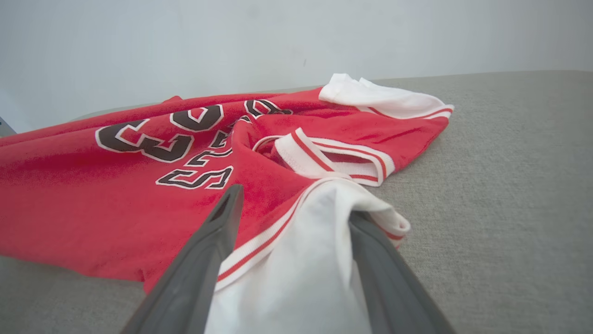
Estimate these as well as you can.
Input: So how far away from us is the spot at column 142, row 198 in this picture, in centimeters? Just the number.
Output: 20.0
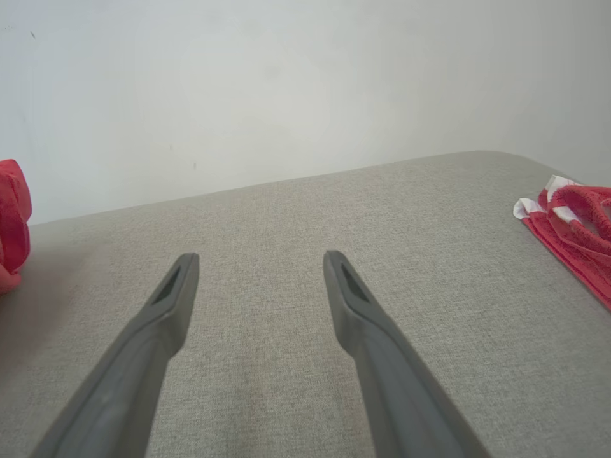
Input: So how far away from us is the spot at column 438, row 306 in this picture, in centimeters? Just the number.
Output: 21.0
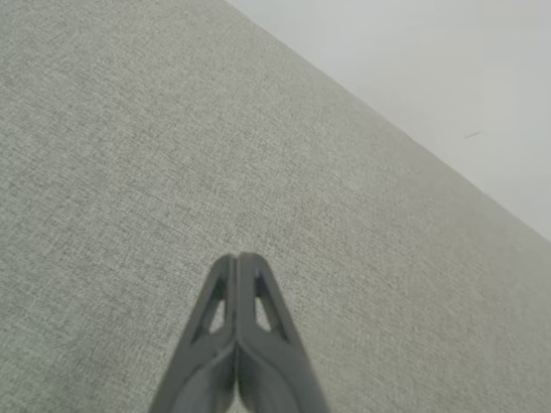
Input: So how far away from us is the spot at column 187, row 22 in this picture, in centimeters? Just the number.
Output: 32.6
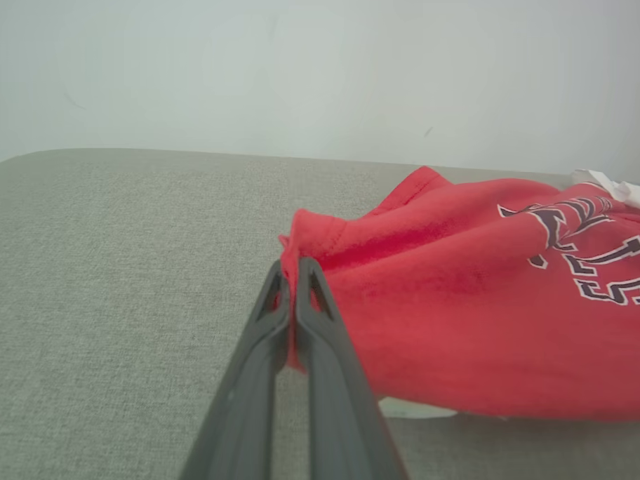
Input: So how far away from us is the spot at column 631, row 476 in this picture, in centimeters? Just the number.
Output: 15.5
